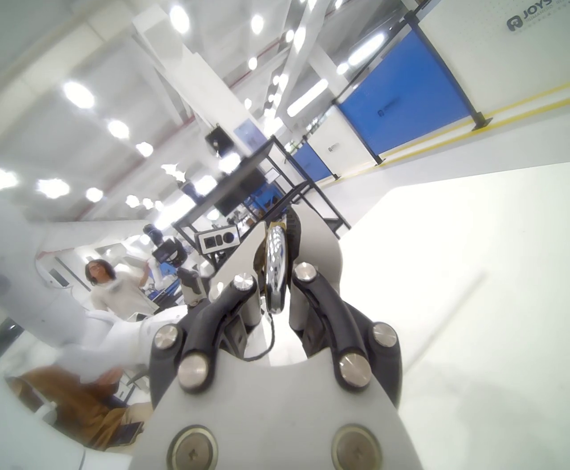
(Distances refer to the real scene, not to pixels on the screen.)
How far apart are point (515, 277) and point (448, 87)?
2.522m

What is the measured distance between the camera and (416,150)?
257.2cm

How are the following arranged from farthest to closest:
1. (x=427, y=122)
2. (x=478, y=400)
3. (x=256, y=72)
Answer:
(x=256, y=72)
(x=427, y=122)
(x=478, y=400)

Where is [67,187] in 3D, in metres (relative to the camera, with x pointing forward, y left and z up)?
(4.720, 5.075, 0.901)

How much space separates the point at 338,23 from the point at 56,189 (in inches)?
316.68

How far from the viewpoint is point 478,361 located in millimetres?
207

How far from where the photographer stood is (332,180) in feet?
15.035

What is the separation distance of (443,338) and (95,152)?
6.418 m

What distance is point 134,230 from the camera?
6.709 meters

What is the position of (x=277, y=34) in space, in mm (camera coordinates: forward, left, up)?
(5057, 155, 4701)

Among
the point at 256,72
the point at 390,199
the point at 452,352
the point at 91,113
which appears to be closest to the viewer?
the point at 452,352

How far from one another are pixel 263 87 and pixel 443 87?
4.836 m

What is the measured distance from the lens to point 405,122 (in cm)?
258.1

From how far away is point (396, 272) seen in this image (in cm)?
39.8

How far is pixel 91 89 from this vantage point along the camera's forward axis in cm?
342.6

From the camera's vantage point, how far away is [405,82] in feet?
7.190

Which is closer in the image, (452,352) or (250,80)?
(452,352)

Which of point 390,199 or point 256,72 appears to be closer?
point 390,199

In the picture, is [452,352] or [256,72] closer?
[452,352]

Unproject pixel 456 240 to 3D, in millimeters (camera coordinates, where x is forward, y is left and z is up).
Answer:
(347, -289, -24)

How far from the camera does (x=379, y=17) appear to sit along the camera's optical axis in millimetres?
5426

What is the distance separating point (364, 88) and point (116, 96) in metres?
4.473

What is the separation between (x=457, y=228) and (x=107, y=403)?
4.603ft
